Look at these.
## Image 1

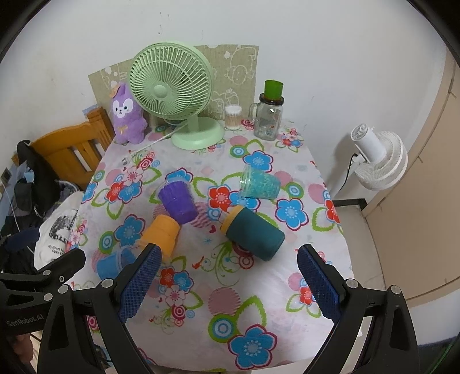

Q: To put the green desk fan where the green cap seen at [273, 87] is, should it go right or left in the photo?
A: Right.
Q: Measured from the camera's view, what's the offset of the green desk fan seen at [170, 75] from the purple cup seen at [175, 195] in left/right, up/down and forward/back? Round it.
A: Left by 1 centimeter, up by 24 centimeters and back by 6 centimeters.
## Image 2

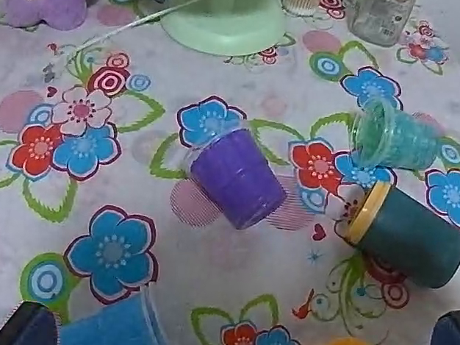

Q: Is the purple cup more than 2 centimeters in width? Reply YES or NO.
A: YES.
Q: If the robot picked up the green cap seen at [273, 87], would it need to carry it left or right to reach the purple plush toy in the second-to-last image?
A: Left.
